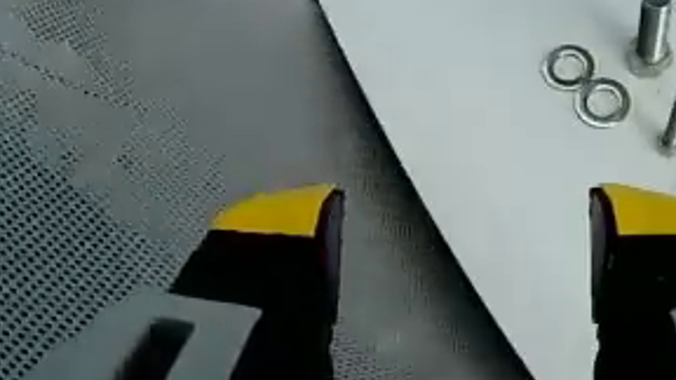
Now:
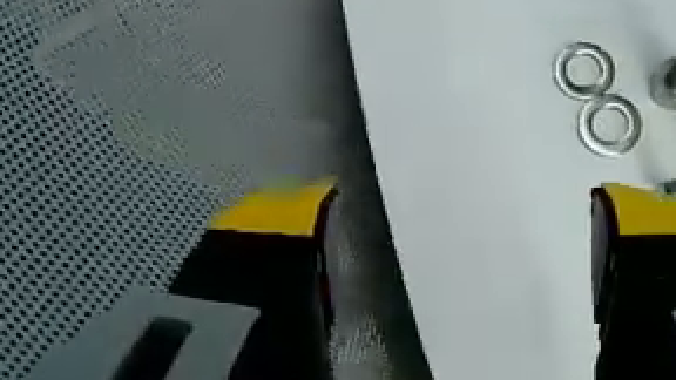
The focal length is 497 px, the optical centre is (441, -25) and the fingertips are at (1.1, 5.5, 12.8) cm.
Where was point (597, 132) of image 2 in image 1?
[593, 111]
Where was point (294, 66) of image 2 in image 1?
[322, 141]
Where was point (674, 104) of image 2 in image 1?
[651, 71]
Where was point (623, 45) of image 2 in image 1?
[596, 39]
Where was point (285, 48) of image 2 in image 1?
[313, 118]
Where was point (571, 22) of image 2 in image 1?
[547, 33]
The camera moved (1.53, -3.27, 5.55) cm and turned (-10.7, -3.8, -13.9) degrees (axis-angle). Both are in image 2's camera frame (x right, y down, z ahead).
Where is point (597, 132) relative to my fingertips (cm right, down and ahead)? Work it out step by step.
Match in image 1: (593, 111)
Lens distortion: significant, but it mostly cancels in the depth
Without the rotation = (593, 111) rotated by (10.7, 3.8, 13.9) degrees = (597, 53)
Parallax in y = 53 - 132 = -79 px
Pixels from centre = 53 - (-25) = 78 px
Depth = (focal length * move down - pixels from centre * move ahead) / parallax = (497 * (-3.27) - 78 * 5.55) / (-79) = (-1625.19 - 432.9) / (-79) = -2058.09 / (-79) = 26.1 cm
Right of the camera ≈ 8.8 cm
Down from the camera ≈ 8.9 cm
Offset = (right, down, depth) - fingertips = (8.8, 8.9, 26.1) - (1.1, 5.5, 12.8) = (7.7, 3.4, 13.3) cm
Would closing now pinch that exact spot? no
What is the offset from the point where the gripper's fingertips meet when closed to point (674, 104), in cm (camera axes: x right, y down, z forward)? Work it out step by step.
Match in image 1: (651, 71)
Lens distortion: significant, but it mostly cancels in the depth
Without the rotation = (651, 71) rotated by (10.7, 3.8, 13.9) degrees = (666, 31)
Parallax in y = 31 - 104 = -73 px
Pixels from centre = 31 - (-25) = 56 px
Depth = (focal length * move down - pixels from centre * move ahead) / parallax = (497 * (-3.27) - 56 * 5.55) / (-73) = (-1625.19 - 310.8) / (-73) = -1935.99 / (-73) = 26.5 cm
Right of the camera ≈ 13.8 cm
Down from the camera ≈ 7.7 cm
Offset = (right, down, depth) - fingertips = (13.8, 7.7, 26.5) - (1.1, 5.5, 12.8) = (12.7, 2.2, 13.7) cm
Would closing now pinch that exact spot? no
